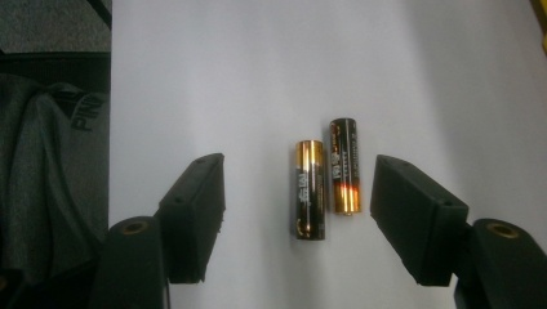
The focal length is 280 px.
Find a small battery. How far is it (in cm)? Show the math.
Pixel: (310, 179)
Edges: (310, 140), (310, 238)
Span in pixels = 238 - 140 = 98 px
True span ~ 4.8 cm
Depth = focal length * true span / span in pixels = 280 * 4.8 / 98 = 13.7 cm
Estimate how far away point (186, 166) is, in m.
0.145
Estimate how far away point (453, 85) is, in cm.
17.1
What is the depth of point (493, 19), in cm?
18.6
